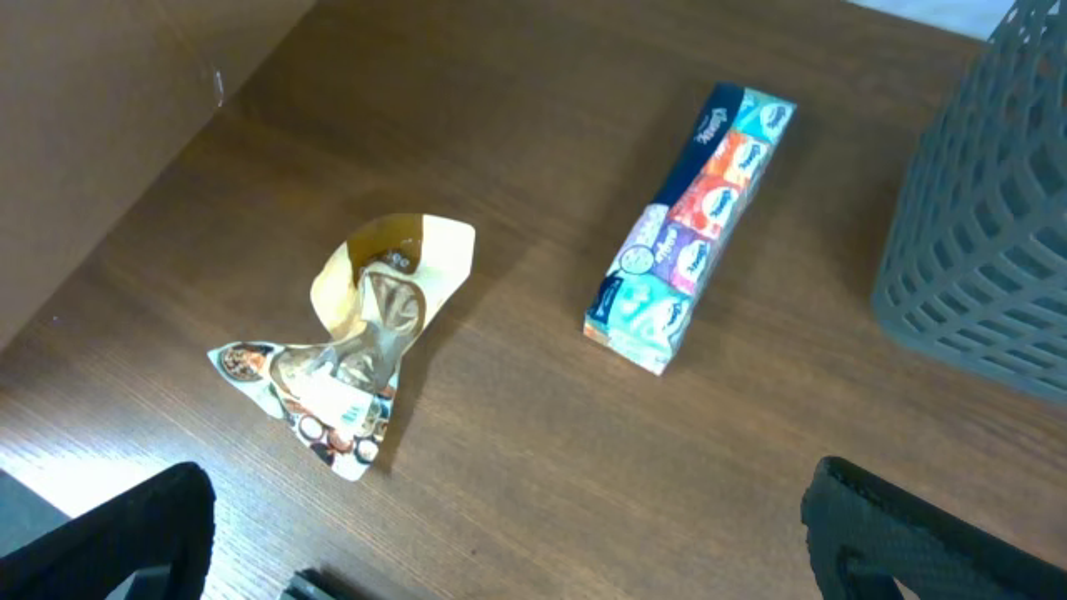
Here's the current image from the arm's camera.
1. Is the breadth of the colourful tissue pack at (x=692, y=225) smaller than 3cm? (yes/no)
no
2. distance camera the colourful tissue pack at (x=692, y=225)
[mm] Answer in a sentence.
From where the picture was taken, the colourful tissue pack at (x=692, y=225) is about 428mm away.
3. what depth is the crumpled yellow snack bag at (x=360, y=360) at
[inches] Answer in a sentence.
The z-distance from the camera to the crumpled yellow snack bag at (x=360, y=360) is 16.4in.
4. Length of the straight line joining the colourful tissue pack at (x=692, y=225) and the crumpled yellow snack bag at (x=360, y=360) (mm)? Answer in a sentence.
The estimated distance from the crumpled yellow snack bag at (x=360, y=360) to the colourful tissue pack at (x=692, y=225) is 280mm.
